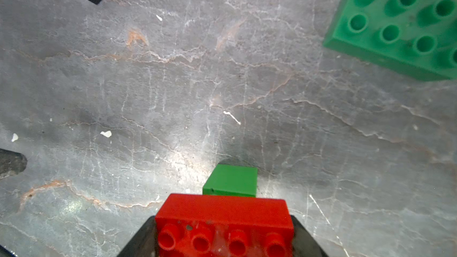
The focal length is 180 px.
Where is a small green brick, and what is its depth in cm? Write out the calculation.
Position in the image: (231, 180)
Edge pixels: (207, 179), (257, 181)
Size in pixels = √((257 - 207)² + (181 - 179)²) = 50 px
Actual size ≈ 3.3 cm
Distance from the camera = focal length · actual size / size in pixels = 180 · 3.3 / 50 = 11.9 cm
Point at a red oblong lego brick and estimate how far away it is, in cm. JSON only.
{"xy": [224, 212], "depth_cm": 8.6}
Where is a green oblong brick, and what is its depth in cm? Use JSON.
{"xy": [407, 28], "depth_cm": 9.1}
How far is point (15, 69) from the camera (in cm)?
17.8
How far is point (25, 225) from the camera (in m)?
0.202
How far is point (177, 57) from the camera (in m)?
0.141
